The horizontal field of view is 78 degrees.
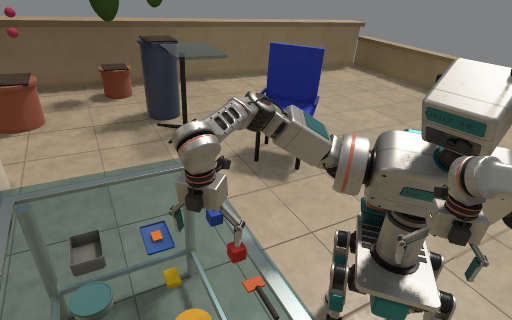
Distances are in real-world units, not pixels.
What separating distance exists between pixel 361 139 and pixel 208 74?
15.971ft

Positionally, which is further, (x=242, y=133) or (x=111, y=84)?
(x=111, y=84)

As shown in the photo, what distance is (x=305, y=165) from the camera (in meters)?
3.063

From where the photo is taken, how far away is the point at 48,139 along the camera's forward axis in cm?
318.2

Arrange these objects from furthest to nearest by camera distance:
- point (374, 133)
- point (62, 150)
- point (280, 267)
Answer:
point (374, 133) → point (62, 150) → point (280, 267)

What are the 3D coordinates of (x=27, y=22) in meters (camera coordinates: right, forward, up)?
(-2.866, 3.980, 1.725)

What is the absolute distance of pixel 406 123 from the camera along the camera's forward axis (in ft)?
13.789

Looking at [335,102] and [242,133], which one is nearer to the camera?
[242,133]

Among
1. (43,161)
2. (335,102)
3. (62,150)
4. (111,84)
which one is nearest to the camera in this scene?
(43,161)

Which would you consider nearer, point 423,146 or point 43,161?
point 423,146

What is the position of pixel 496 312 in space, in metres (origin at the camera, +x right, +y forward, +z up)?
(1.344, 1.773, -0.852)

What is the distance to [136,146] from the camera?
3.174 m

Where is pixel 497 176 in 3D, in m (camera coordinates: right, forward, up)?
(0.453, 0.595, -0.031)

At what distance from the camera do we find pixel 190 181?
2.140 feet

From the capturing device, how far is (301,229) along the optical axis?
2265 mm

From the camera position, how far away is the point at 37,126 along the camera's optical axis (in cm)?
337.1

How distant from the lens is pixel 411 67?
5.966m

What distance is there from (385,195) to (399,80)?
5905mm

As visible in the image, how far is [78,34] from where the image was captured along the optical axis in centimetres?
434.9

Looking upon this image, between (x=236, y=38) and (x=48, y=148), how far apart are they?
353.3cm

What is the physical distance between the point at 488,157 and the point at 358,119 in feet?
12.371

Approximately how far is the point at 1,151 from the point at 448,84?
11.625 ft

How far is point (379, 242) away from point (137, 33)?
463.4 centimetres
